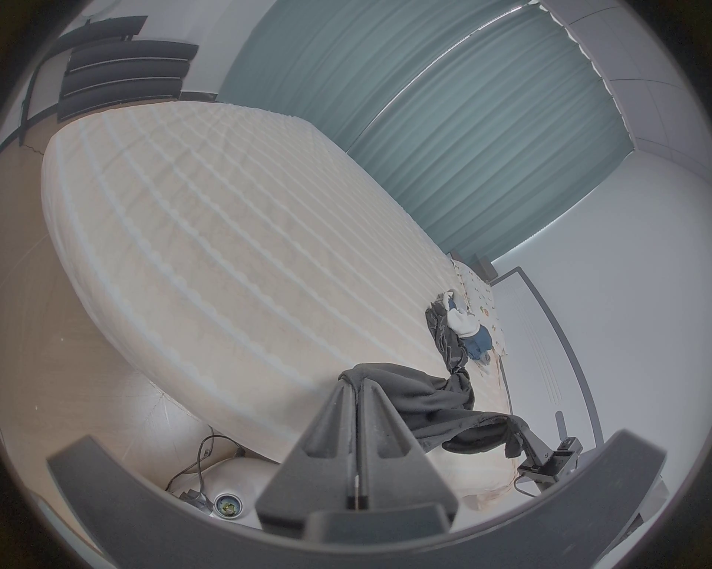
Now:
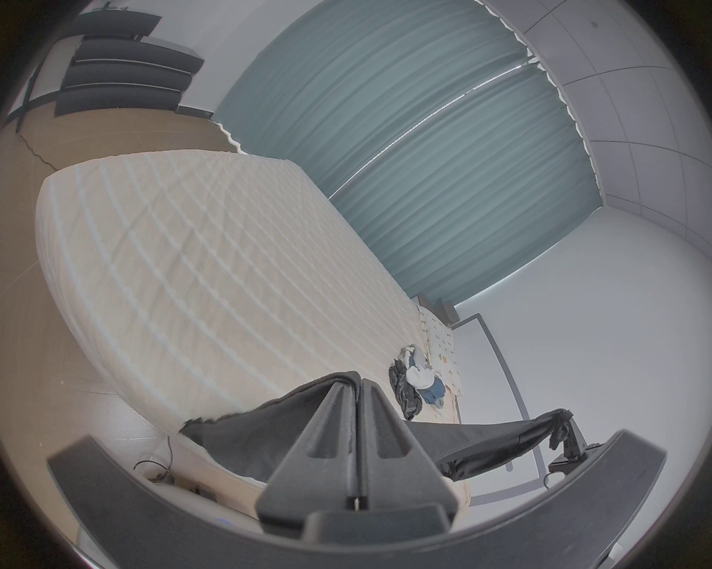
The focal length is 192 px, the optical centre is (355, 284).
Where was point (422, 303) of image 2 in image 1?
[456, 258]
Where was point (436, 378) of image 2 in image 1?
[481, 326]
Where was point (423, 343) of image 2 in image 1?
[461, 294]
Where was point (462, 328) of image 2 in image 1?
[503, 283]
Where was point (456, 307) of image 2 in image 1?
[493, 263]
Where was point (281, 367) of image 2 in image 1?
[282, 280]
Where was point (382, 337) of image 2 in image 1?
[415, 277]
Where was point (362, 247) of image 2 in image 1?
[385, 195]
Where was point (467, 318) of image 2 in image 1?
[506, 272]
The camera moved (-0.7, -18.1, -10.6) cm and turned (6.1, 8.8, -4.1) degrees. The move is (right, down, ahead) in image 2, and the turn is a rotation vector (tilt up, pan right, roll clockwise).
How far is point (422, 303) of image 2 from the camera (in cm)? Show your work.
Match in image 1: (456, 258)
Lens distortion: too large to triangulate
Estimated depth ≈ 194.5 cm
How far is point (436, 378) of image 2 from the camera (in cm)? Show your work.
Match in image 1: (481, 326)
Lens distortion: too large to triangulate
Estimated depth ≈ 83.6 cm
